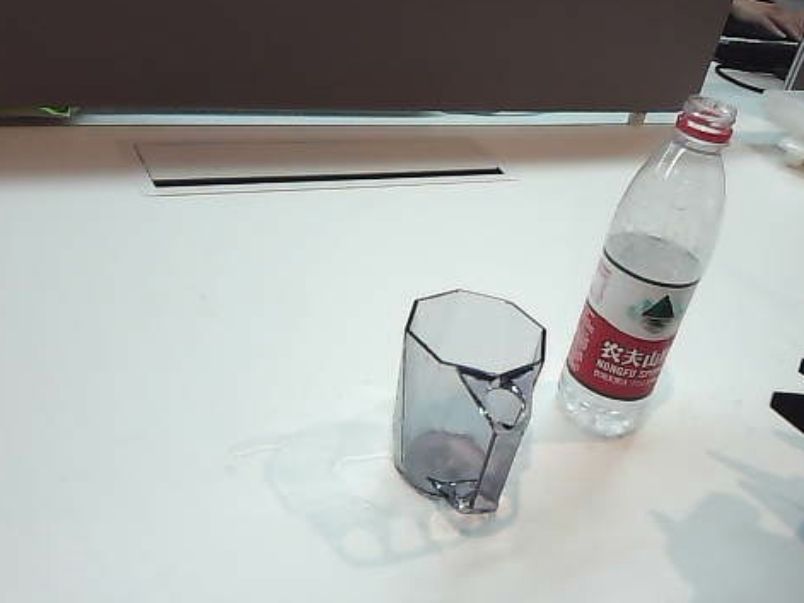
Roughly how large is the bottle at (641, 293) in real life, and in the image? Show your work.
Physical size ~ 22.9 cm
Endpoints: (592, 430), (711, 99)
Size in the image = sqrt((711 - 592)**2 + (430 - 99)**2) = 352 px
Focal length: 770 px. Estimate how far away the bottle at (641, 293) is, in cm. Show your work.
Distance = focal length * physical size / size in the image = 770 * 22.9 / 352 = 50.1 cm
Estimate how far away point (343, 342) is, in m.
0.571
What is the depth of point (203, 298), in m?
0.580
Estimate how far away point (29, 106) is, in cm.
73.6
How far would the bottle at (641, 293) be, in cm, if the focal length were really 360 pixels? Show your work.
Distance = focal length * physical size / size in the image = 360 * 22.9 / 352 = 23.4 cm
